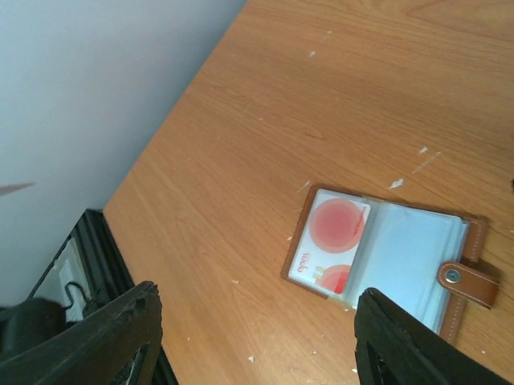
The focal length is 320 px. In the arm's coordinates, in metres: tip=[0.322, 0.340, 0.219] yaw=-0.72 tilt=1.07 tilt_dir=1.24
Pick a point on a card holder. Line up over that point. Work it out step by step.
Card holder: pixel (414, 253)
Going straight down, the gripper lands at: (412, 325)
Offset right in the image ≈ 0.015 m
Offset up in the image ≈ 0.052 m
Image right, in the arm's axes = (cos(yaw), sin(yaw)) = (cos(-0.72), sin(-0.72)) = (0.752, -0.659)
Image up, in the arm's axes = (-sin(yaw), cos(yaw)) = (0.659, 0.752)
Move = offset right × image right + offset up × image up = 0.015 × (0.752, -0.659) + 0.052 × (0.659, 0.752) = (0.046, 0.029) m
Goal = tip + move = (0.322, 0.340) + (0.046, 0.029) = (0.368, 0.369) m
Distance to move = √(0.046² + 0.029²) = 0.054 m
Lined up already (within 0.02 m)? 0.054 ≥ 0.02, so no
